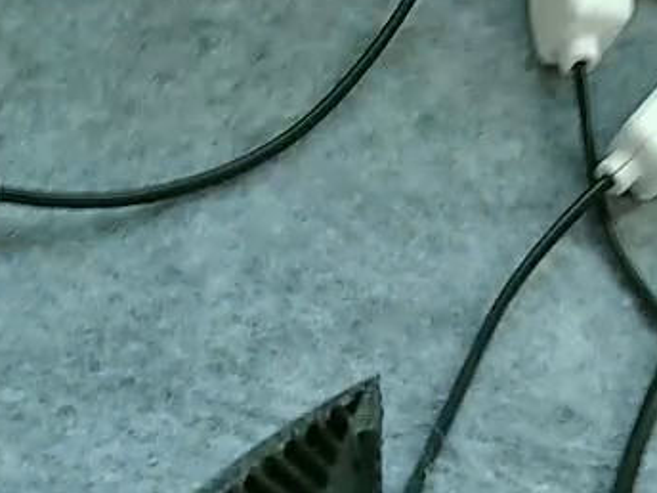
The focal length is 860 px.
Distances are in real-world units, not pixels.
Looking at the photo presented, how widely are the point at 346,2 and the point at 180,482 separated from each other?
5.89 inches

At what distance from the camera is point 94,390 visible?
215 mm

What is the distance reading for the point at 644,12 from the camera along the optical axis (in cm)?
26.5

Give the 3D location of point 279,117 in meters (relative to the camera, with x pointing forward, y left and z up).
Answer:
(0.250, 0.014, 0.036)

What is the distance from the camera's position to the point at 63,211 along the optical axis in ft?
0.775

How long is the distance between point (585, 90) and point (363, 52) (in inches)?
2.63

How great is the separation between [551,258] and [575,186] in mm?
24

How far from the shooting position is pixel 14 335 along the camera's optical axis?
22.1 centimetres

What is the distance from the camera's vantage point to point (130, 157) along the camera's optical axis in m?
0.244

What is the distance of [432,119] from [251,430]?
0.103 m

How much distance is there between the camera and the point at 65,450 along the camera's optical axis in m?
0.208

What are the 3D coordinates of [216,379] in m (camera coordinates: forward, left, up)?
(0.216, 0.027, -0.033)

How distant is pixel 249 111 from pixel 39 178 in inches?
2.29

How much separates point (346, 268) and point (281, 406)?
0.133 feet

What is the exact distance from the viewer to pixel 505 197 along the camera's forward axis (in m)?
0.239

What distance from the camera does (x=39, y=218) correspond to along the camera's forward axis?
235mm

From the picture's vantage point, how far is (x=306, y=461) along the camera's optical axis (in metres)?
0.113

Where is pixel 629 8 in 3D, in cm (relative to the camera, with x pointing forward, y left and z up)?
(22.8, -8.1, 6.4)
